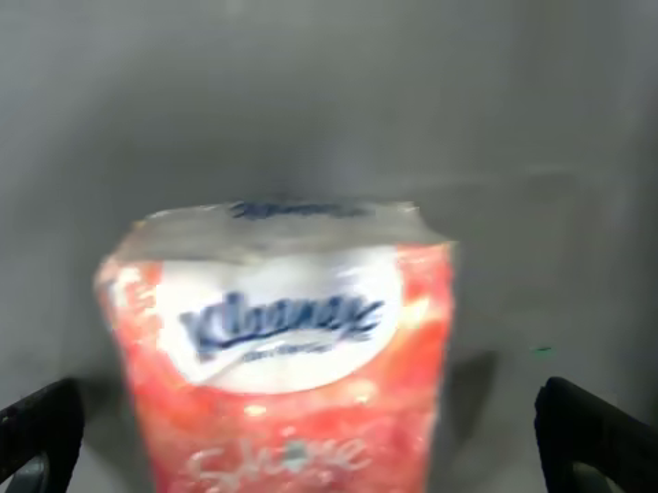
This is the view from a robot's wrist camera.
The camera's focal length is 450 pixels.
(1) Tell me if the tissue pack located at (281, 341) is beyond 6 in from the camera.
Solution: no
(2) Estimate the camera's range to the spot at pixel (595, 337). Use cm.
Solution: 11.5 cm, roughly.
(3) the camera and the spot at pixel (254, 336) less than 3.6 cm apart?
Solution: no
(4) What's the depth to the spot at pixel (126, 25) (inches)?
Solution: It's roughly 2.8 in from the lens.
